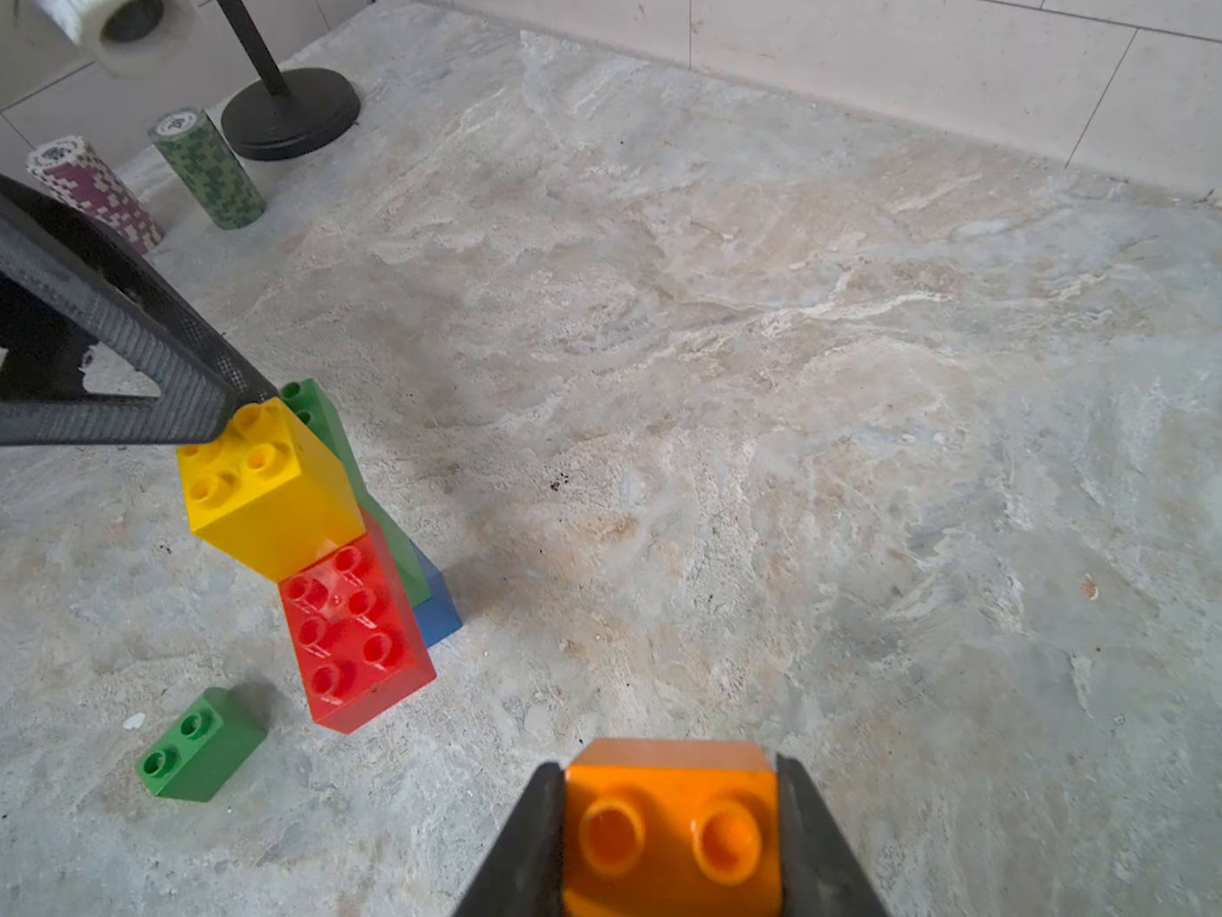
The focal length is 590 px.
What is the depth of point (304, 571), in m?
0.196
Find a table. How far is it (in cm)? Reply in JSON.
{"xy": [935, 442], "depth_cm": 32.4}
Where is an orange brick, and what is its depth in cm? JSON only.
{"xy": [672, 849], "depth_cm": 7.9}
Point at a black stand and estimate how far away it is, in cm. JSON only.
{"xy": [289, 115], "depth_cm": 51.6}
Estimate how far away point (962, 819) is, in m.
0.234
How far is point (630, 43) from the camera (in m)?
0.581
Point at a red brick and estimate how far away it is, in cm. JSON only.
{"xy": [354, 631], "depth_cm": 18.4}
